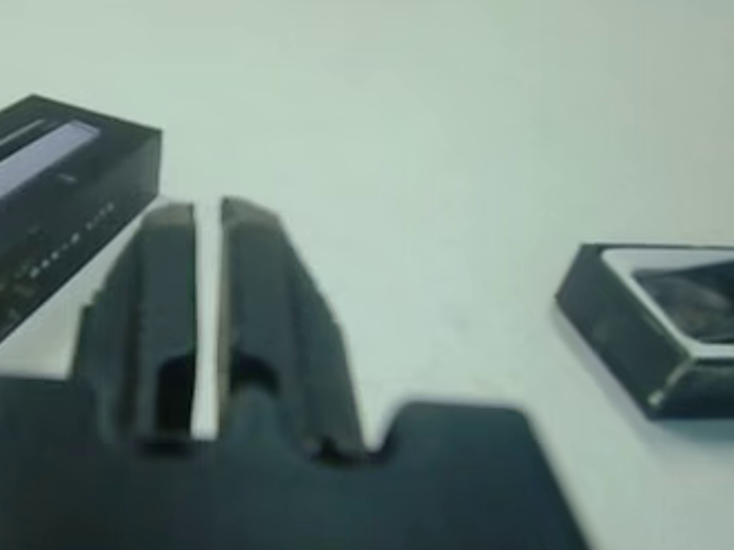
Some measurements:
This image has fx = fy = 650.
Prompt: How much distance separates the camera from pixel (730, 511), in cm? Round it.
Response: Looks like 17cm.

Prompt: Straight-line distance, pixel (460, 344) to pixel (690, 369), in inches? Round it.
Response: It comes to 2in.

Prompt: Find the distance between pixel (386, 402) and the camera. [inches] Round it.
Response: Looks like 7in.

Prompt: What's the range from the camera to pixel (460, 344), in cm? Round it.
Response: Its depth is about 20cm.

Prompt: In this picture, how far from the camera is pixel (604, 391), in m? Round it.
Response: Estimated at 0.20m.

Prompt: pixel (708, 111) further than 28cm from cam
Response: yes

